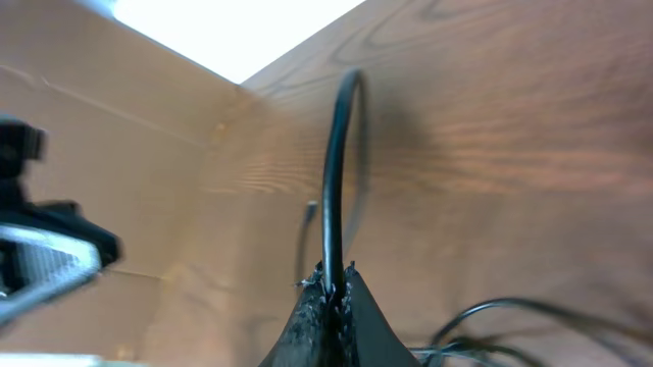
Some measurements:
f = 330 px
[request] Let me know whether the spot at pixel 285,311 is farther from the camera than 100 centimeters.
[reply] nope
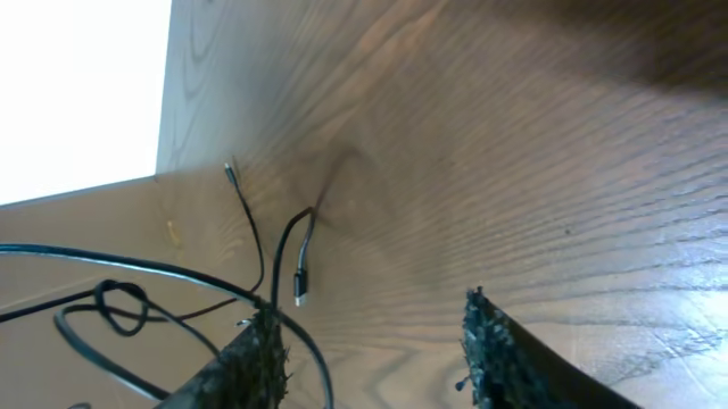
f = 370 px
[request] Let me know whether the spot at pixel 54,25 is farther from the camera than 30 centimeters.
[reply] yep
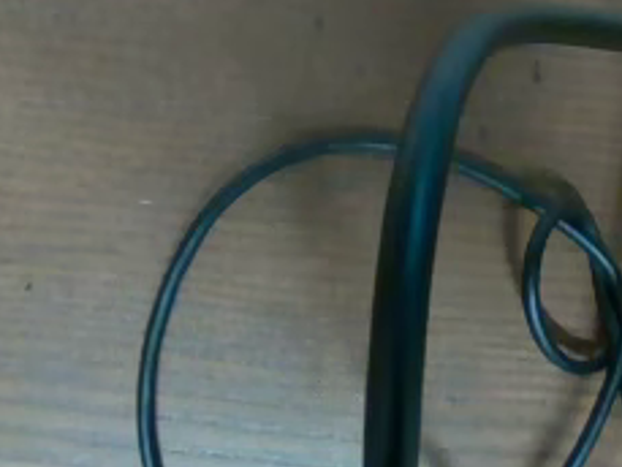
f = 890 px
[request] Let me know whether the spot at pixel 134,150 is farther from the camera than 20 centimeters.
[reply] yep
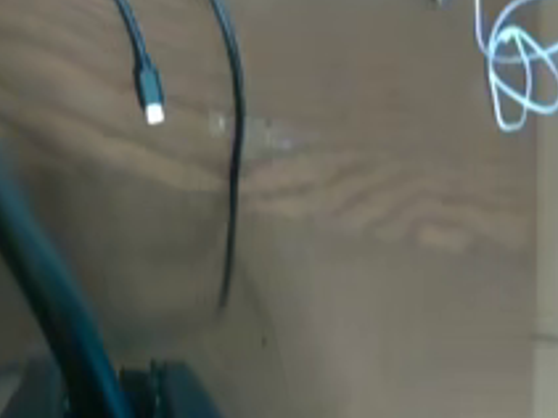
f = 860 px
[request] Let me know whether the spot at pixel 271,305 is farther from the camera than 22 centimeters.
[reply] yep
